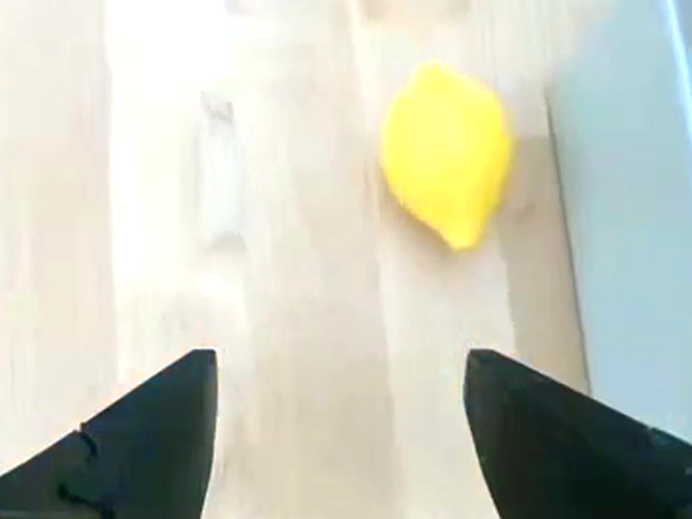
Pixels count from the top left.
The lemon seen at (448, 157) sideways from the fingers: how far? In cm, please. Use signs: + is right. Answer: 3.9
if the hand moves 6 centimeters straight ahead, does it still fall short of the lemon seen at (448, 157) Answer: Yes
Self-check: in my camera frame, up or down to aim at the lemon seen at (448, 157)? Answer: up
